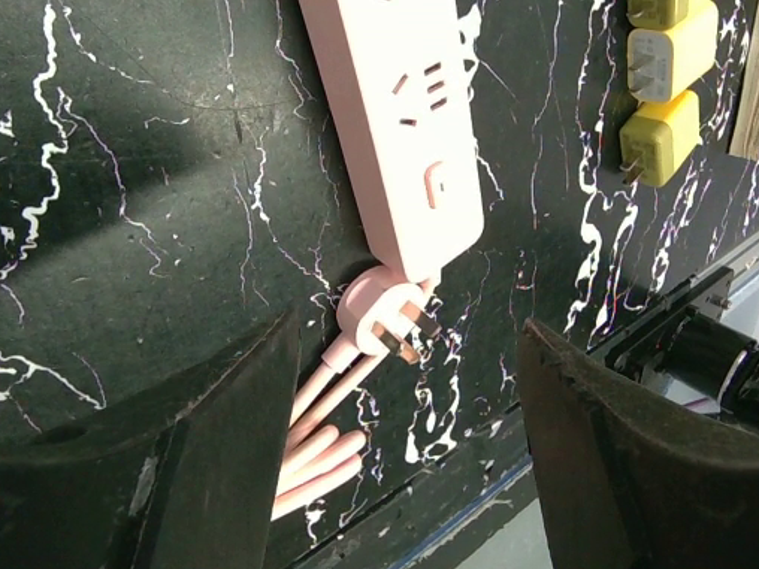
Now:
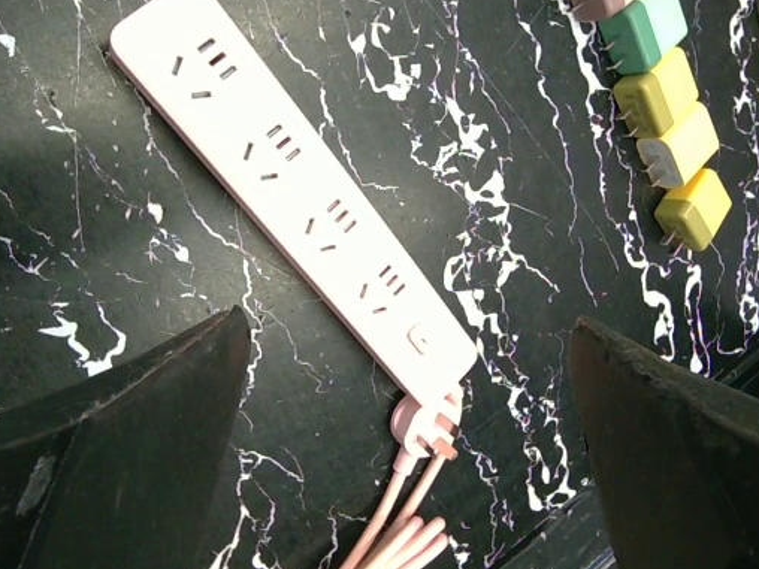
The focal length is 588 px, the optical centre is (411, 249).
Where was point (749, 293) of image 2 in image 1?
[665, 249]
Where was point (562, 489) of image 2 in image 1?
[443, 439]
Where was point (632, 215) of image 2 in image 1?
[599, 126]
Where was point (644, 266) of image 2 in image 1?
[592, 192]
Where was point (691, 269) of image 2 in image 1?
[629, 208]
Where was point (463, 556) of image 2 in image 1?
[316, 514]
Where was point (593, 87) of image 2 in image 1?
out of view
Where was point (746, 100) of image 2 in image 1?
[731, 28]
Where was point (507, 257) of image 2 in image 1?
hidden
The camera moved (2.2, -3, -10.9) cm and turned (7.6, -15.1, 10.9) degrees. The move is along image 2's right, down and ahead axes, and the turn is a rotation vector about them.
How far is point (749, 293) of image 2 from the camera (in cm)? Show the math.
In image 1: (665, 249)
Lens distortion: small
Corrected for the turn = (665, 249) rotated by (-7.6, 15.1, -10.9) degrees = (881, 261)
Disparity in x = 881 − 749 = 132 px
Pixels from centre = 881 − 411 = 470 px
Depth = (focal length × move right − pixels from centre × move ahead) ÷ disparity = (588 × 2.2 − 470 × (-10.9)) ÷ 132 = (1293.6 − (-5123)) ÷ 132 = 6416.6 ÷ 132 = 48.6 cm
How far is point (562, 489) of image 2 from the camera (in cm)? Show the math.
In image 1: (443, 439)
Lens distortion: small
Corrected for the turn = (443, 439) rotated by (-7.6, 15.1, -10.9) degrees = (659, 518)
Disparity in x = 659 − 562 = 97 px
Pixels from centre = 659 − 411 = 248 px
Depth = (focal length × move right − pixels from centre × move ahead) ÷ disparity = (588 × 2.2 − 248 × (-10.9)) ÷ 97 = (1293.6 − (-2703.2)) ÷ 97 = 3996.8 ÷ 97 = 41.2 cm
